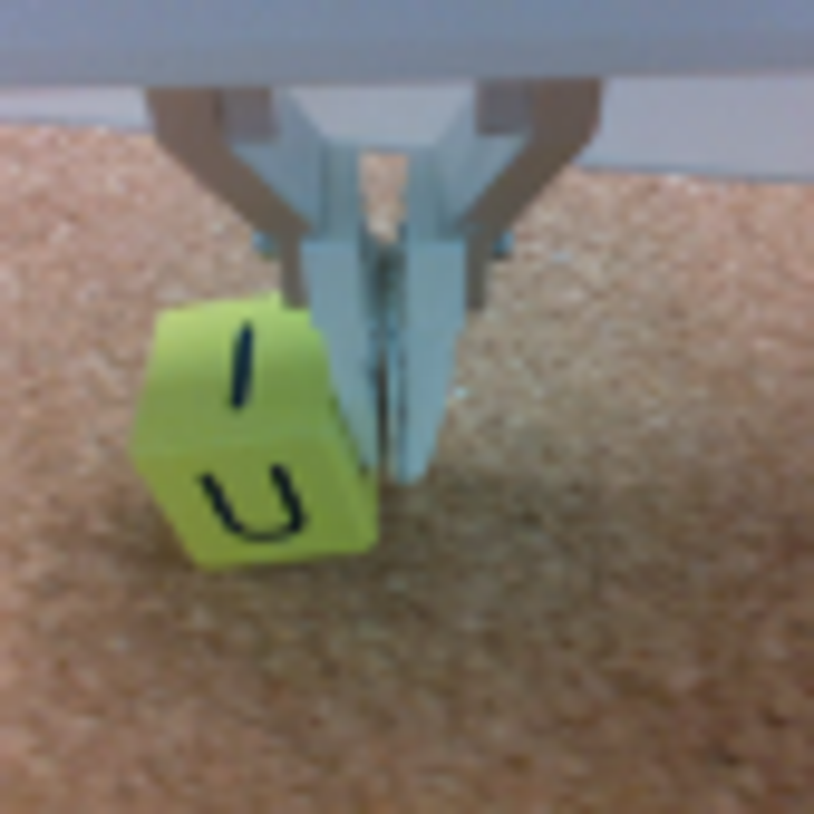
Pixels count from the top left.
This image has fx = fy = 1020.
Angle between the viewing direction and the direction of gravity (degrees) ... 41
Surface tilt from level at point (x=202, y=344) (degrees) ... 9
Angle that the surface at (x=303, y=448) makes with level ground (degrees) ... 86
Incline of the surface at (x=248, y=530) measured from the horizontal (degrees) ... 89
